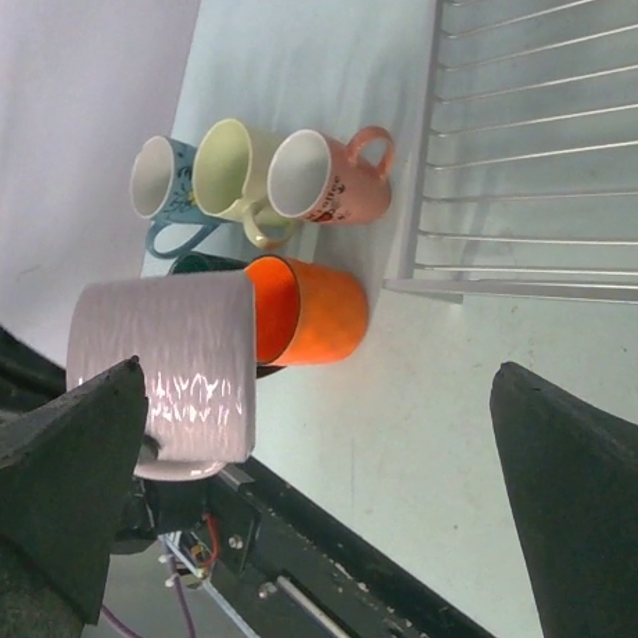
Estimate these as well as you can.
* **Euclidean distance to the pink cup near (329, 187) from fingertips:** 12.1 inches
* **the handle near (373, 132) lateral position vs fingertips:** 1.5 inches right
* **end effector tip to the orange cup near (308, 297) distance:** 12.1 inches
